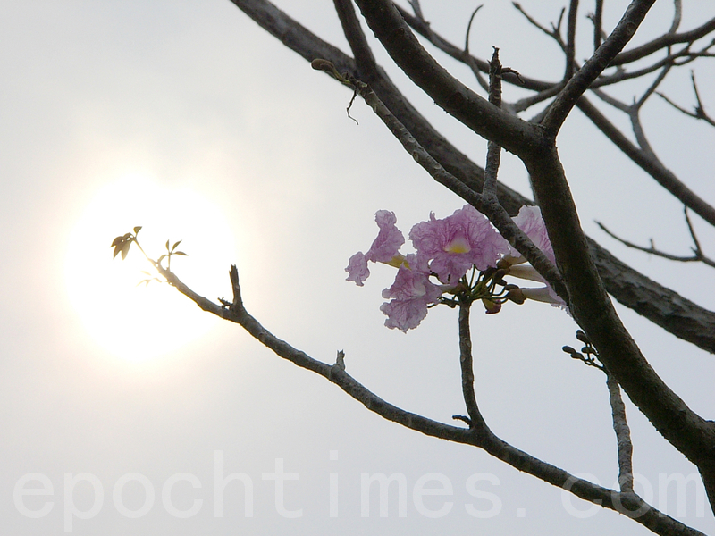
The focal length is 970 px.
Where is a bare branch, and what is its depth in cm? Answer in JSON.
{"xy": [492, 145], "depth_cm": 73.5}
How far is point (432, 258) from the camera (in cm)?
71.3
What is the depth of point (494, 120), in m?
0.61
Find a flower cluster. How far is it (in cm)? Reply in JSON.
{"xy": [452, 263], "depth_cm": 70.4}
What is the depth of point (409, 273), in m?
0.73
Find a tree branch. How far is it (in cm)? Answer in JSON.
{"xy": [621, 434], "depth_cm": 75.8}
